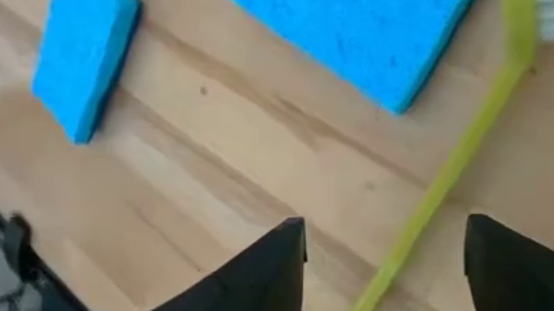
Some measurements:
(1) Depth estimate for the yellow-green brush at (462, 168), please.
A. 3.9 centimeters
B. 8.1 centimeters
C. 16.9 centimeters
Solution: C. 16.9 centimeters
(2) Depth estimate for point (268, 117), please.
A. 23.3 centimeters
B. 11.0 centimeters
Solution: A. 23.3 centimeters
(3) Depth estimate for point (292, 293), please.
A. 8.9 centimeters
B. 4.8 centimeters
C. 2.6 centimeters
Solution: A. 8.9 centimeters
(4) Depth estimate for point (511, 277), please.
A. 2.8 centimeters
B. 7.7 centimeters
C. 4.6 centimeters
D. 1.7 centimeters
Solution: B. 7.7 centimeters
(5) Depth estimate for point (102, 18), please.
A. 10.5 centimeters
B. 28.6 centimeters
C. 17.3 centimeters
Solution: B. 28.6 centimeters
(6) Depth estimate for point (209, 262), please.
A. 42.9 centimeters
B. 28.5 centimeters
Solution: B. 28.5 centimeters
